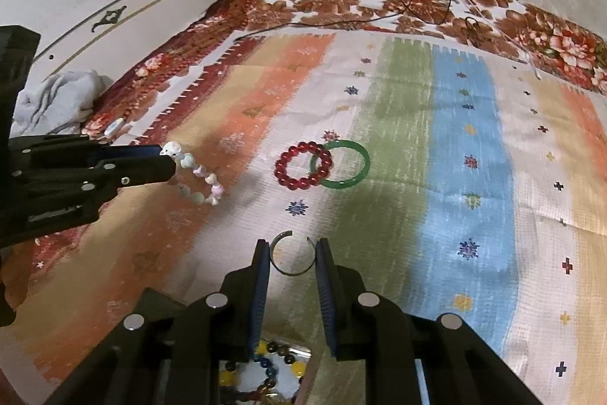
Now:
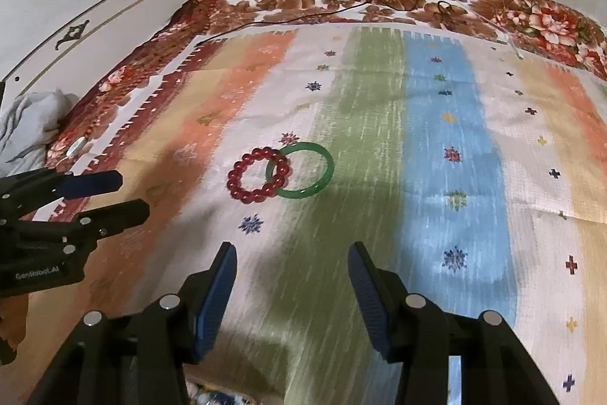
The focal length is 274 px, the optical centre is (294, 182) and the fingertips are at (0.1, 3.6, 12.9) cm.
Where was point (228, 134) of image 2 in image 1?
[274, 127]
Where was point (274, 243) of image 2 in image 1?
[317, 225]
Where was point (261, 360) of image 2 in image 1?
[303, 325]
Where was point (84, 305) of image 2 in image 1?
[126, 273]
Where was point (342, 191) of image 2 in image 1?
[377, 185]
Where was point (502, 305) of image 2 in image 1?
[505, 291]
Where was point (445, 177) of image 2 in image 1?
[463, 180]
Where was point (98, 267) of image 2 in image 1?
[142, 241]
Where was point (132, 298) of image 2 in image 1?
[179, 270]
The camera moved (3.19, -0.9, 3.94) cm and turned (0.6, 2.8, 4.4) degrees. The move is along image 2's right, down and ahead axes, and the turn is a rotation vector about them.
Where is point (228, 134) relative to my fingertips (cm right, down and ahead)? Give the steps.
Same point in image 1: (274, 127)
Lens distortion: too large to triangulate
Depth ≈ 35.0 cm
Right of the camera ≈ -8.7 cm
Down from the camera ≈ -6.4 cm
Offset = (right, down, depth) − fingertips = (-8.7, -6.4, 35.0) − (0.1, 3.6, 12.9) = (-8.8, -10.0, 22.1) cm
Is that point where the fingertips would close? no
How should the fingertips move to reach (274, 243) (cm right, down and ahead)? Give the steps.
Same point in image 1: (317, 225)
Lens distortion: small
With the camera's turn undone = (317, 225) rotated by (-0.6, -2.8, -4.4) degrees = (307, 226)
Parallax in x = 307 − 274 = 33 px
Pixels from centre = 307 − 294 = 13 px
Depth = (focal length × move right − pixels from centre × move ahead) / parallax = (274 × 3.19 − 13 × 3.94) / 33 = (874.06 − 51.22) / 33 = 822.84 / 33 = 24.9 cm
Right of the camera = (x − centre x) × depth / focal length = (274 − 294) × 24.9 / 274 = -1.8 cm
Down from the camera = (y − centre y) × depth / focal length = (243 − 182) × 24.9 / 274 = 5.5 cm
Offset = (right, down, depth) − fingertips = (-1.8, 5.5, 24.9) − (0.1, 3.6, 12.9) = (-1.9, 1.9, 12.0) cm
Is that point where the fingertips would close? no
